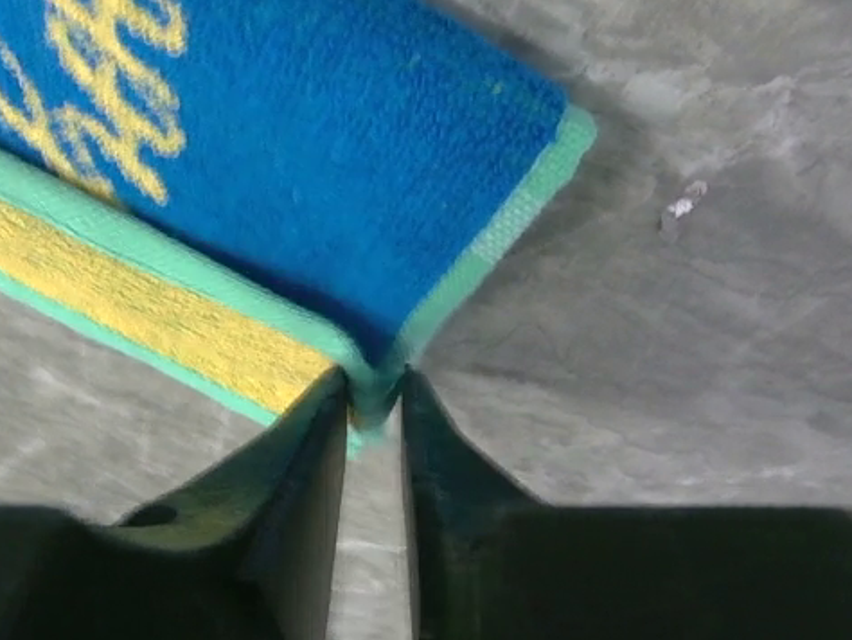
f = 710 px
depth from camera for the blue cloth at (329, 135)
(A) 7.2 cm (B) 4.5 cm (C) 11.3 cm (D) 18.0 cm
C

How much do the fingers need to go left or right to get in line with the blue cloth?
0.6 cm to the left

